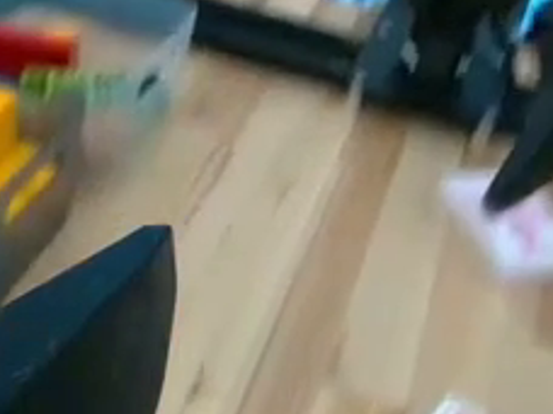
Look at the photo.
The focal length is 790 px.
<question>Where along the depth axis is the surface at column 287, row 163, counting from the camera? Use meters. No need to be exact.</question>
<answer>0.56 m</answer>
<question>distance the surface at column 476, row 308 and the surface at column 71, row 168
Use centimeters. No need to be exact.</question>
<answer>25 cm</answer>
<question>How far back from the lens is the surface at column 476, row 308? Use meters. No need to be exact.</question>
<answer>0.47 m</answer>
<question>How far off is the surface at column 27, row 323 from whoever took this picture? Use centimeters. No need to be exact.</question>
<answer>8 cm</answer>
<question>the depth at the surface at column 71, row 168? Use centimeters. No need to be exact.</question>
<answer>47 cm</answer>
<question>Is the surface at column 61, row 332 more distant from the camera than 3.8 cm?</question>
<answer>yes</answer>
